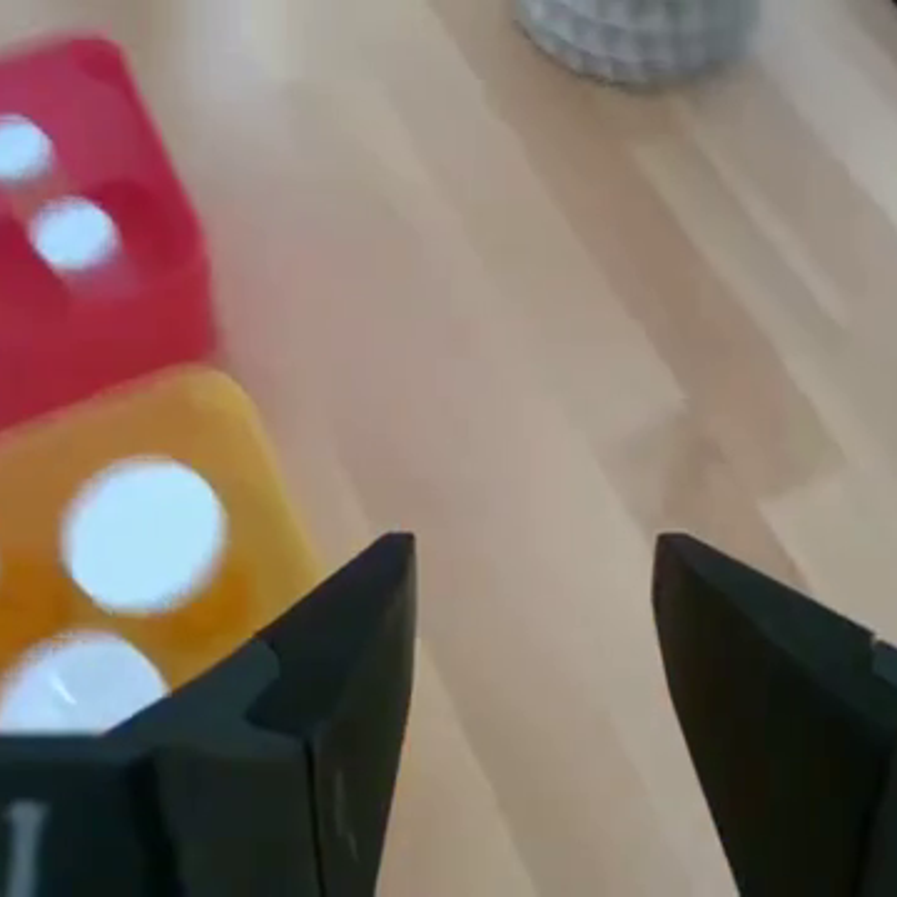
Check the wrist cam and decide if the hand goes up or down to aim at the large white cap seen at (x=83, y=683). Answer: down
Is the large white cap seen at (x=83, y=683) to the gripper's left or to its right? Answer: left
Determine the axial distance between the fingertips and the large white cap seen at (x=83, y=683). Report lengths in m. Answer: 0.077
